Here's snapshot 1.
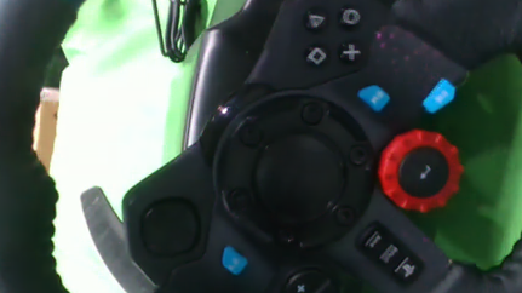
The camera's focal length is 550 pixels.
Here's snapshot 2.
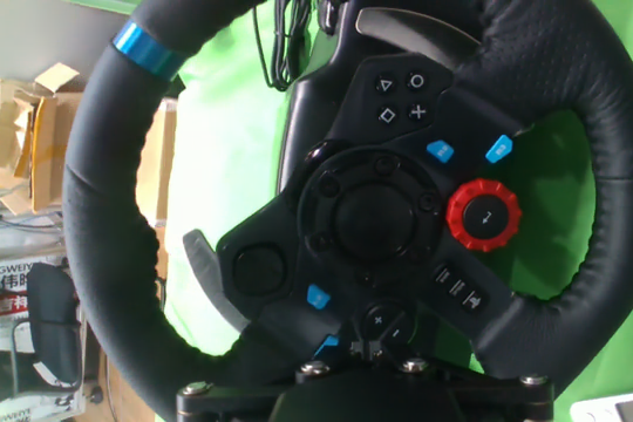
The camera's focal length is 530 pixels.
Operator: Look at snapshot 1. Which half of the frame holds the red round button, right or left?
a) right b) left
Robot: a
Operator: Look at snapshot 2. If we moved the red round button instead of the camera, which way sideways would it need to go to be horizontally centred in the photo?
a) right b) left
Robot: b
